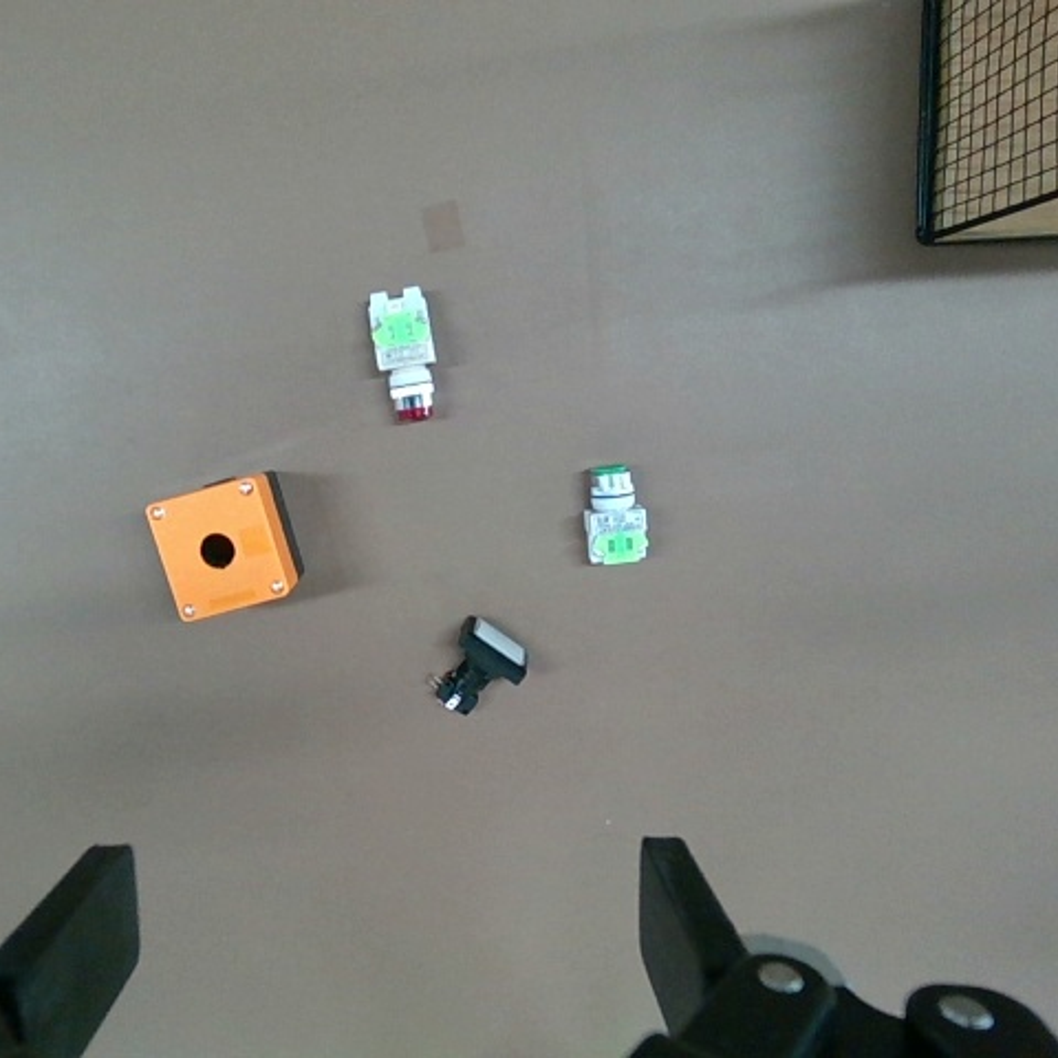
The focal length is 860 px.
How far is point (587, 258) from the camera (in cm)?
56.0
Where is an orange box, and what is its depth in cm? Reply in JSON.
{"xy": [228, 549], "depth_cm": 53.7}
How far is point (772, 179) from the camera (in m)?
0.553
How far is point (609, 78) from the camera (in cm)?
54.3
